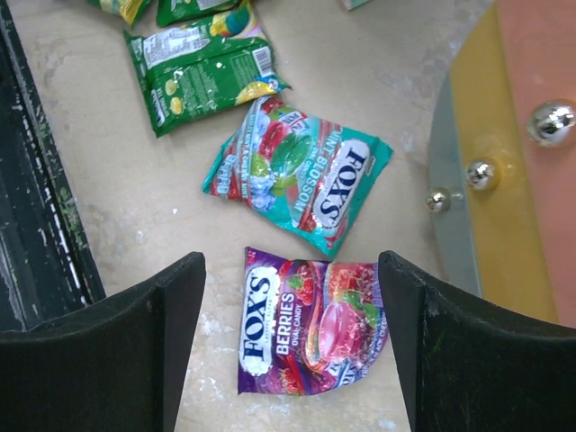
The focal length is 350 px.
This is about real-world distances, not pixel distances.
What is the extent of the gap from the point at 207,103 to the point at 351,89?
0.524 ft

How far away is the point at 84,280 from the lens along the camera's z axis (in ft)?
1.191

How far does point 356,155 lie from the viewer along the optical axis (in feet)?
1.152

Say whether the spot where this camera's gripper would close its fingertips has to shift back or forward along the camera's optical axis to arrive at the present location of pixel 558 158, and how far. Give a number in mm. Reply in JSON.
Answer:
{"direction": "forward", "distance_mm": 19}

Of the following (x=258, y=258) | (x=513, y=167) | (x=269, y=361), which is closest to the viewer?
(x=513, y=167)

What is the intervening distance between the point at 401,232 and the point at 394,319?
25.0 cm

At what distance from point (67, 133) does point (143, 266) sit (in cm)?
18.1

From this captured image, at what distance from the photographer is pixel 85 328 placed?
71 mm

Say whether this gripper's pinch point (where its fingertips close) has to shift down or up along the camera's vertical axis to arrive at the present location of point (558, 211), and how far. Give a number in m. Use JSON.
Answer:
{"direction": "up", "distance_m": 0.021}

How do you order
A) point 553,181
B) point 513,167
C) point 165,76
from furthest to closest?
point 165,76
point 513,167
point 553,181

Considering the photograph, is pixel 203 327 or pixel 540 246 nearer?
pixel 540 246

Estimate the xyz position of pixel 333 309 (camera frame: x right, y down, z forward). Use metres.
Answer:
(0.035, 0.079, 0.315)

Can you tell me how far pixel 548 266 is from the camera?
0.184 meters

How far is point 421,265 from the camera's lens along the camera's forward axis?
35.7cm

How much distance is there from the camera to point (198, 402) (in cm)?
33.8

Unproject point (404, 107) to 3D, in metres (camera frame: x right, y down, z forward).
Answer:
(0.123, -0.126, 0.391)

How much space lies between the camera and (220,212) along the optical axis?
1.225 ft

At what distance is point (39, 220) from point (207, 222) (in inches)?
7.17

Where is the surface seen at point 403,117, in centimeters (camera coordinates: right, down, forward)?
(12.1, -11.4, 38.9)

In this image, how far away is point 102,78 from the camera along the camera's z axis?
409 mm

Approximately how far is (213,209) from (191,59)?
160 millimetres

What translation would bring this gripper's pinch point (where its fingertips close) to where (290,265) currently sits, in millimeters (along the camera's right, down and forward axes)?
(-2, 25, 180)

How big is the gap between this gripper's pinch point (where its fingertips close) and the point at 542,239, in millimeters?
139

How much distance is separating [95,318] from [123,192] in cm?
33.6

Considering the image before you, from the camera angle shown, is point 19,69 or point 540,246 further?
point 19,69

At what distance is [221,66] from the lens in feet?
1.223
